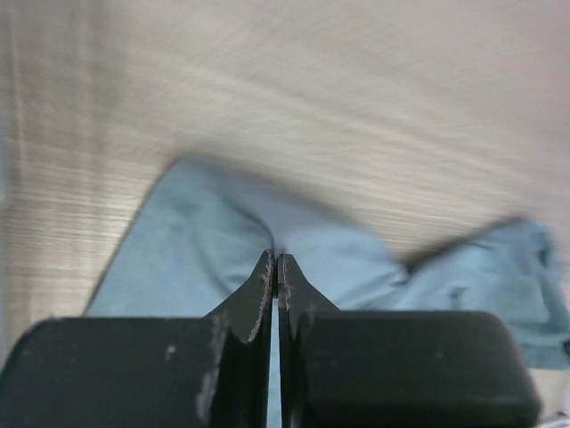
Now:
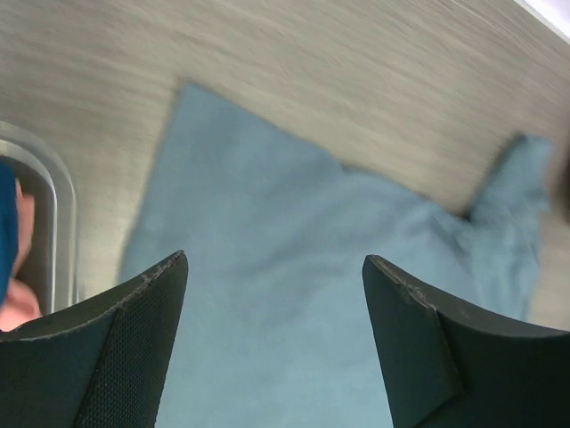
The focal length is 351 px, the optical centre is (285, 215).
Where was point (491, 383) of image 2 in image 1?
on the gripper
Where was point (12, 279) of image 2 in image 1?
out of view
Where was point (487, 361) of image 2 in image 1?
on the gripper
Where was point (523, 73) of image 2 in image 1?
out of view
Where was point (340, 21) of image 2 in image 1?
out of view
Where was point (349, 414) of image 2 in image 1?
hidden
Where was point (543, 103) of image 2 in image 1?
out of view
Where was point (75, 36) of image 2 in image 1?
out of view
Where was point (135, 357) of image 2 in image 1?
on the gripper
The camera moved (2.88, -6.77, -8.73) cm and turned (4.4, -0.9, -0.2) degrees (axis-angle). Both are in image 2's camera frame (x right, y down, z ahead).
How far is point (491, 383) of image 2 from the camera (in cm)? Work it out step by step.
In image 1: it moves with the camera, so can't triangulate
Depth by eye ≈ 6.1 cm
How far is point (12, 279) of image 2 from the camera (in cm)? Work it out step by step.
In image 1: out of view, so can't triangulate
Depth by eye ≈ 25.0 cm
